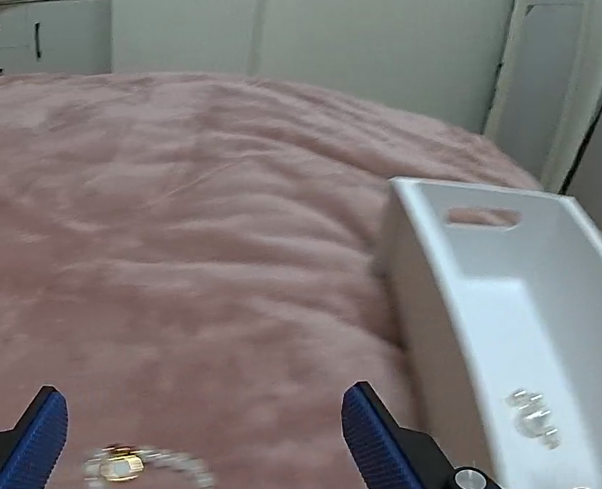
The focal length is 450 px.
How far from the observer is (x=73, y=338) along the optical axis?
10.43 inches

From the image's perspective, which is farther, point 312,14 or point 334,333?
point 312,14

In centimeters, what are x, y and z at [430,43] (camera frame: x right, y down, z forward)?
(43.8, -63.2, 128.3)

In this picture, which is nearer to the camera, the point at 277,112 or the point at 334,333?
the point at 334,333

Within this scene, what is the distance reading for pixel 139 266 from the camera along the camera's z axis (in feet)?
1.092

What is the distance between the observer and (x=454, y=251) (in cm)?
38.0

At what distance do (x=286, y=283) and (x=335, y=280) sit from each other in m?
0.044

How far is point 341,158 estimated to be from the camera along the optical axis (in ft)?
1.686

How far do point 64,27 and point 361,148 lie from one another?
124.6 centimetres

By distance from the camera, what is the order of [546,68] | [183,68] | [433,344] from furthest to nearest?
[546,68] > [183,68] > [433,344]

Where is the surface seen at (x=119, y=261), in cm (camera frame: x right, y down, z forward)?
(-14.3, 1.3, 33.3)

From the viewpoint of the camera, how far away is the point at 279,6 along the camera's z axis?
113.9cm

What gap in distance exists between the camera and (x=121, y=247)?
0.345 m

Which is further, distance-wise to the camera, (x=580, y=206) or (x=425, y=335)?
(x=580, y=206)

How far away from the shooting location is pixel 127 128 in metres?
0.490

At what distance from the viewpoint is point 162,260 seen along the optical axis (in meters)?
0.344

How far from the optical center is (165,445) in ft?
0.753

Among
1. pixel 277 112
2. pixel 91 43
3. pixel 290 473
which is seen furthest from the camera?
pixel 91 43

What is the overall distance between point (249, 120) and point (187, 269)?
267 millimetres

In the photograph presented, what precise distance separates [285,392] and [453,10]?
1.358m

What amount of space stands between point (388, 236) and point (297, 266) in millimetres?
80

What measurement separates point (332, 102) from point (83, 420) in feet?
1.847

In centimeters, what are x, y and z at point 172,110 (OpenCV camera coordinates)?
(-15.9, -17.6, 54.0)
